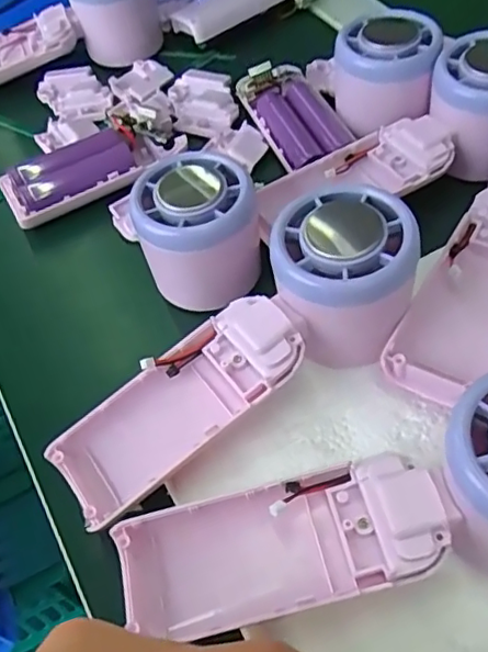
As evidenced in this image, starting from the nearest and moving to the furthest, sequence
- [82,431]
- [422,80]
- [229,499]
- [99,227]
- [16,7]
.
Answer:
[229,499] < [82,431] < [422,80] < [99,227] < [16,7]

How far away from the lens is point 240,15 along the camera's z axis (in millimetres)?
432

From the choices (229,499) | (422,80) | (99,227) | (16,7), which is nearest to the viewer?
(229,499)

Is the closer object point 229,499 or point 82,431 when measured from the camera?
point 229,499

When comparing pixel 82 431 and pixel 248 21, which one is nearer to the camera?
pixel 82 431

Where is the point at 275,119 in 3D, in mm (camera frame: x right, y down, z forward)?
(19, -121, 369)

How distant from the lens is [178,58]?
44.5 cm

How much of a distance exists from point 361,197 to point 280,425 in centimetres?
9.6

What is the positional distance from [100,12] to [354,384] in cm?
29.9

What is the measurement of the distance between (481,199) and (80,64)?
0.284 m

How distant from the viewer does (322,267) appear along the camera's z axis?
0.748 ft

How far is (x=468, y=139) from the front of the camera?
1.026 feet

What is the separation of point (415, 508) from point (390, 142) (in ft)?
0.675

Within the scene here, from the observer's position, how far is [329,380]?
10.22 inches

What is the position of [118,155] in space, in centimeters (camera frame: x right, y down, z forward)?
(-6.9, -9.4, 34.8)

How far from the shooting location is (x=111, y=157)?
1.132ft

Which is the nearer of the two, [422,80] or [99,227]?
[422,80]

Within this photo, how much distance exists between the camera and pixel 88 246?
36.7cm

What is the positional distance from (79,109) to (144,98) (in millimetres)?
42

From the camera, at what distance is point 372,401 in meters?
0.252

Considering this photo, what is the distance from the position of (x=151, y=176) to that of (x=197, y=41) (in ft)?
0.623

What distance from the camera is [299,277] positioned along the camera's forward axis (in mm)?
230

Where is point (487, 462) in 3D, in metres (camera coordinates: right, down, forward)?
(0.071, 0.040, 0.178)
